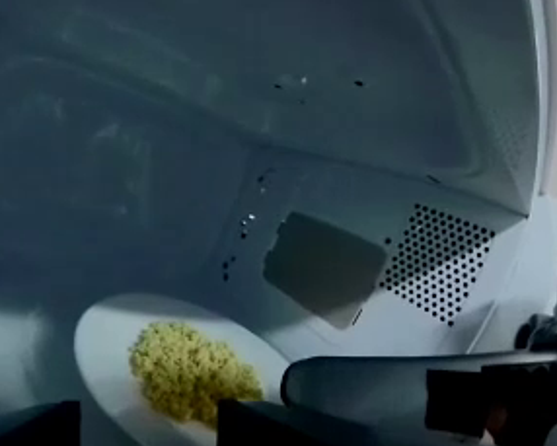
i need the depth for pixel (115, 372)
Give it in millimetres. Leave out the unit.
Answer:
114
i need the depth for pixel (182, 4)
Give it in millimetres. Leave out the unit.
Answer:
132
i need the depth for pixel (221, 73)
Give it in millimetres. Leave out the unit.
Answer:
206
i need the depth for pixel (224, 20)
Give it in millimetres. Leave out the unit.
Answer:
144
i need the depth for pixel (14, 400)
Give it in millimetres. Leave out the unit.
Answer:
76
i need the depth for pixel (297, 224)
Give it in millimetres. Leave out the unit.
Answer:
291
